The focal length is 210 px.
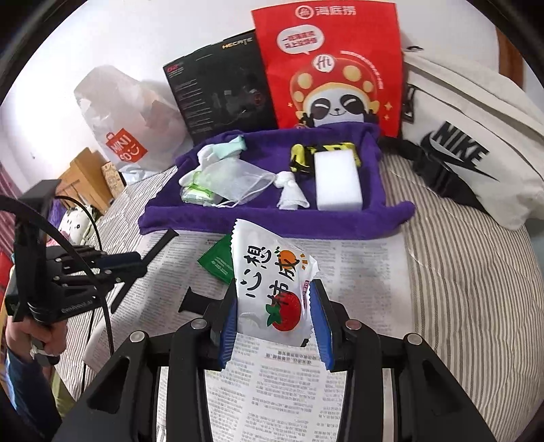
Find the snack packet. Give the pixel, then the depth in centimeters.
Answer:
[272, 282], 10.9 centimeters

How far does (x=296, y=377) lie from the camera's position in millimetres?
142

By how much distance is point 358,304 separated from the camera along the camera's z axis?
17.3cm

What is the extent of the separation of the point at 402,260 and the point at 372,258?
0.110ft

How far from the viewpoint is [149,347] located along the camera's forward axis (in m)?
0.062

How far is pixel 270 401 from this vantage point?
0.131 m

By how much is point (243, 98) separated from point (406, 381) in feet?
1.398

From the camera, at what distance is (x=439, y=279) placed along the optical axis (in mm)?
166

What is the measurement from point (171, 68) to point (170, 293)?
1.357ft

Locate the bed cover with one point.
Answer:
(469, 289)

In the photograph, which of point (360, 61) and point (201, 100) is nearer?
point (360, 61)

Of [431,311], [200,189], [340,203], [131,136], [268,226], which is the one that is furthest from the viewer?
[131,136]

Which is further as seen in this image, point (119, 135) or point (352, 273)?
point (119, 135)

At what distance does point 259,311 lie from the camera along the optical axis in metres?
0.100

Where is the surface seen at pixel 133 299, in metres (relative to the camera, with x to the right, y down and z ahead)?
(-0.196, 0.094, 0.226)

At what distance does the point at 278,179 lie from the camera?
11.05 inches

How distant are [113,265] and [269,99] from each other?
1.163 ft

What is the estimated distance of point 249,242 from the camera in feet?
0.389

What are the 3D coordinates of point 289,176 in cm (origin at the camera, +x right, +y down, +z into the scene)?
(1.8, -7.2, 27.3)
